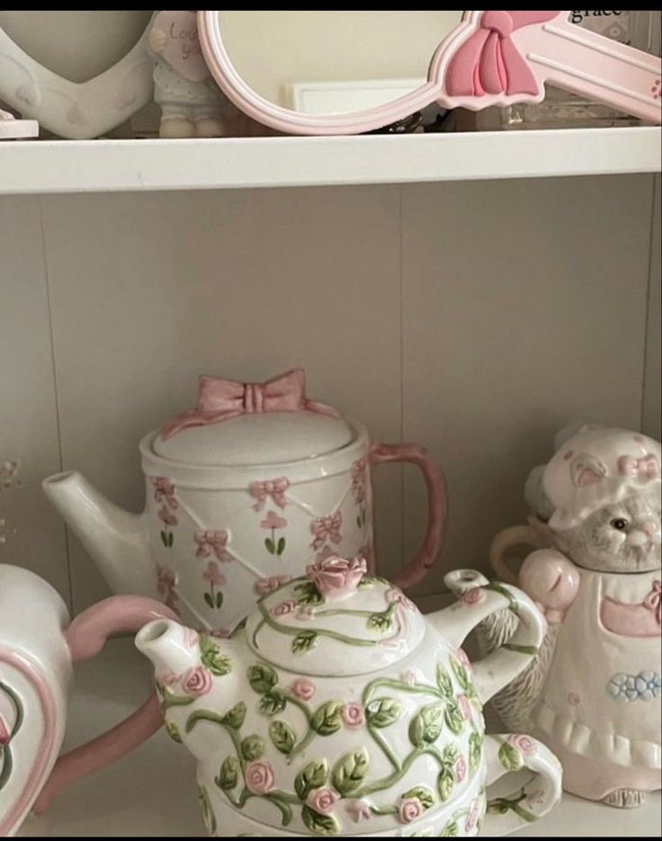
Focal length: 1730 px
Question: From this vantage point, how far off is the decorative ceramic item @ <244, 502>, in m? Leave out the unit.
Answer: 0.948

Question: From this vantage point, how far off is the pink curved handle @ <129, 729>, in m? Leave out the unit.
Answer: 0.904

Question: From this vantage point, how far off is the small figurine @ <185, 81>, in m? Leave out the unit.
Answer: 0.851

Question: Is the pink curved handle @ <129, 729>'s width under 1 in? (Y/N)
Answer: N.

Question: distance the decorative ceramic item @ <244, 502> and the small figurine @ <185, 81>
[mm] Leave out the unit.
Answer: 235

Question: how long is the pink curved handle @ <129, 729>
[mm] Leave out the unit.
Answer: 123

